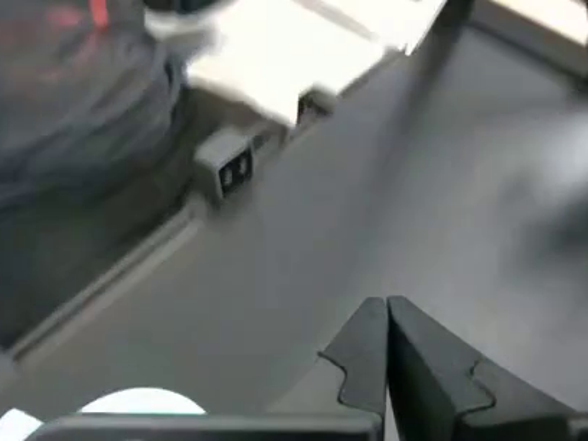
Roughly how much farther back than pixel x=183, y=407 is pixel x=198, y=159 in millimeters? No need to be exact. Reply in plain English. Approximately 71 mm.
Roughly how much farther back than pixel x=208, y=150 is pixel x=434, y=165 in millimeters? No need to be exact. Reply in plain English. Approximately 77 mm.
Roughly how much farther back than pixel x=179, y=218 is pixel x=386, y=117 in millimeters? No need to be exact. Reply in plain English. Approximately 92 mm.
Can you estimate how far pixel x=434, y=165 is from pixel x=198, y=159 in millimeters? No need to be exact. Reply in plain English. The distance is about 232 mm.
